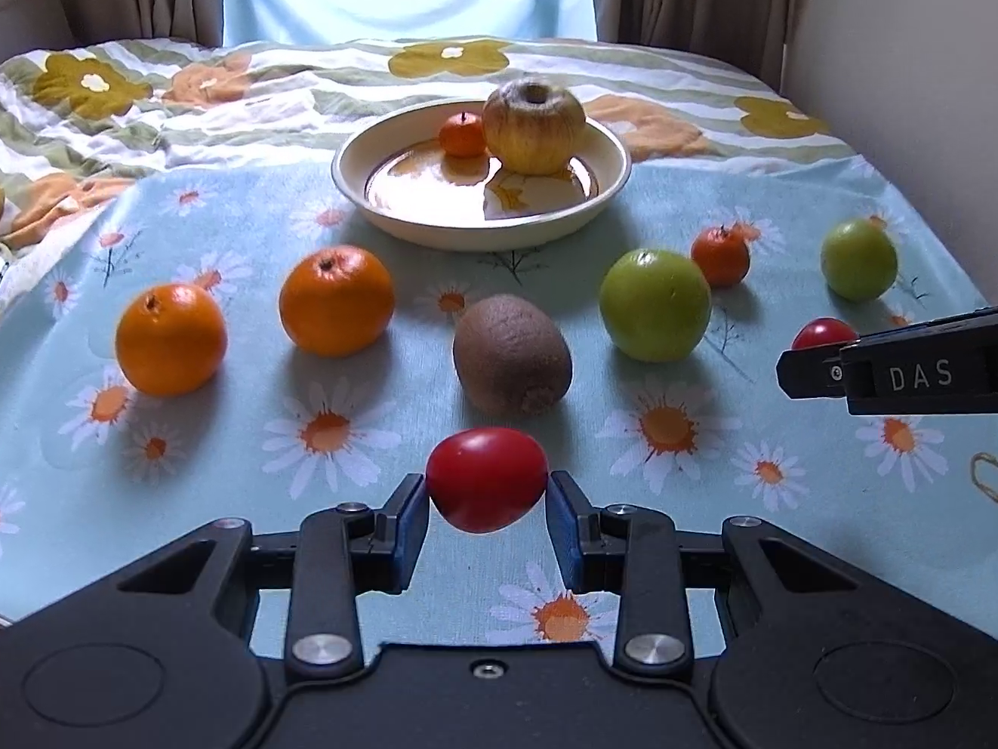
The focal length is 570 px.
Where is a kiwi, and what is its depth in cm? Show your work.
Position in the image: (512, 359)
Endpoints: (453, 355), (570, 355)
Size in the image = 570 - 453 = 117 px
Physical size ≈ 5.0 cm
Distance from the camera = focal length · physical size / size in the image = 570 · 5.0 / 117 = 24.4 cm
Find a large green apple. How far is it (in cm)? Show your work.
Position in the image: (654, 297)
Endpoints: (654, 249), (654, 362)
Size in the image = 362 - 249 = 113 px
Physical size ≈ 5.3 cm
Distance from the camera = focal length · physical size / size in the image = 570 · 5.3 / 113 = 26.7 cm
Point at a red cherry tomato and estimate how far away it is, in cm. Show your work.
Position in the image: (487, 478)
Endpoints: (486, 427), (486, 531)
Size in the image = 531 - 427 = 104 px
Physical size ≈ 2.8 cm
Distance from the camera = focal length · physical size / size in the image = 570 · 2.8 / 104 = 15.3 cm
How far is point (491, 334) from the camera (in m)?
0.24
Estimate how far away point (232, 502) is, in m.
0.22
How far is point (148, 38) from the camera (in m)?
1.24
